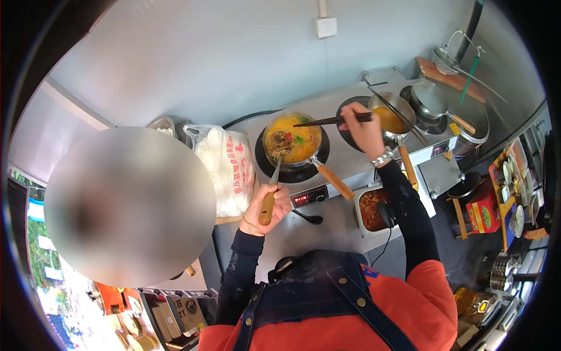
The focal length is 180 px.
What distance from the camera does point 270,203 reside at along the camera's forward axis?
0.33 m

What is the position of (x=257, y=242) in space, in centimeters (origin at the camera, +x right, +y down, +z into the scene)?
(-5.4, 14.0, 36.0)

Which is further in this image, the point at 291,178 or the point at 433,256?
the point at 291,178

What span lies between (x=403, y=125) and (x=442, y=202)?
47.33 inches

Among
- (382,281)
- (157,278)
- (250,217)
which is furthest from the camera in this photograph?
(157,278)

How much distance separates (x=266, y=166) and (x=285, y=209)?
0.31 metres

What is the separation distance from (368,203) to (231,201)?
504 millimetres

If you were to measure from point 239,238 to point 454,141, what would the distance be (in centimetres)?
102.1

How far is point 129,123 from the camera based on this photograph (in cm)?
68.3

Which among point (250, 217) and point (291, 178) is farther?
point (291, 178)

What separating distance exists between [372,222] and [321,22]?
0.79 m

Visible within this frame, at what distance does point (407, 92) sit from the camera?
65.6cm

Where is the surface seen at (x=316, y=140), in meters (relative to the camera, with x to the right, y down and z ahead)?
(0.117, -0.126, 0.615)

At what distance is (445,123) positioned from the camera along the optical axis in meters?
0.59

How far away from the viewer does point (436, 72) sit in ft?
2.30

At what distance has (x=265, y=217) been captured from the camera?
29.2cm

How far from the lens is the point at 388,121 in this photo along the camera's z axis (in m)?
0.60

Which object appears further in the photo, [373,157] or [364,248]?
[364,248]

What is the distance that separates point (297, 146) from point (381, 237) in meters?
0.50

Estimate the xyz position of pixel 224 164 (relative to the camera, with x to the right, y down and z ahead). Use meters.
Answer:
(-0.193, -0.038, 0.569)

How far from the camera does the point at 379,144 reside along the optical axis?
1.101ft

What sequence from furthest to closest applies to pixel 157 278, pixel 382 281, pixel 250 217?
pixel 157 278 → pixel 250 217 → pixel 382 281

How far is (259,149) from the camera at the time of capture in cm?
70.8
